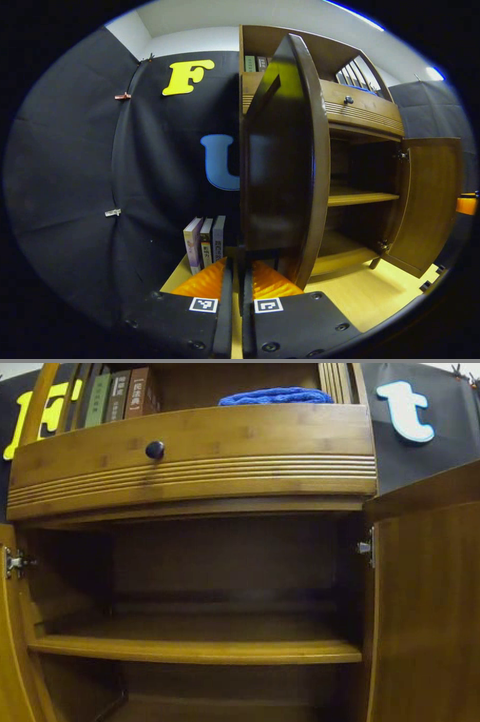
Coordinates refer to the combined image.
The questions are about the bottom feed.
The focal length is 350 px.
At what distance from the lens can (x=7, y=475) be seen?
0.279 metres

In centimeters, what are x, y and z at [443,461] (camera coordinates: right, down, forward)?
(23.5, -11.8, 34.0)

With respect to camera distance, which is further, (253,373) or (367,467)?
(253,373)

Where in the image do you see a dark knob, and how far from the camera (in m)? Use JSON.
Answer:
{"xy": [155, 451], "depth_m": 0.141}

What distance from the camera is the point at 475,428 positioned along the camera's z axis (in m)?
0.344

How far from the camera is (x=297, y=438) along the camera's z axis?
14.4 centimetres

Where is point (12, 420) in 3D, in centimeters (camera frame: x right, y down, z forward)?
(-23.8, -15.5, 27.7)

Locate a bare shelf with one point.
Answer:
[194,650]

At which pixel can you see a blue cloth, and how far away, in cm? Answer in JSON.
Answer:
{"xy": [273, 395], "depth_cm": 17.8}

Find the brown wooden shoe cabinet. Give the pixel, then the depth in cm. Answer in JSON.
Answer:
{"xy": [194, 465], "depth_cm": 14.6}

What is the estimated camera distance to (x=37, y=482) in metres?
0.150

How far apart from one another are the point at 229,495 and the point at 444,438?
0.343 meters

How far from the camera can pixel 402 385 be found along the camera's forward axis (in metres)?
0.350

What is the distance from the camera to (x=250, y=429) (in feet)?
0.478

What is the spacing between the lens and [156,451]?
141mm

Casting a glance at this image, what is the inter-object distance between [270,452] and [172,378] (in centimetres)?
21.9

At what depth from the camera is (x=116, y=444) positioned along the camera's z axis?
149 millimetres

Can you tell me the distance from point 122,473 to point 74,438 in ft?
0.129

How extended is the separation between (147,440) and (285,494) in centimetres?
7.0

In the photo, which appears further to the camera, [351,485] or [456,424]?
[456,424]
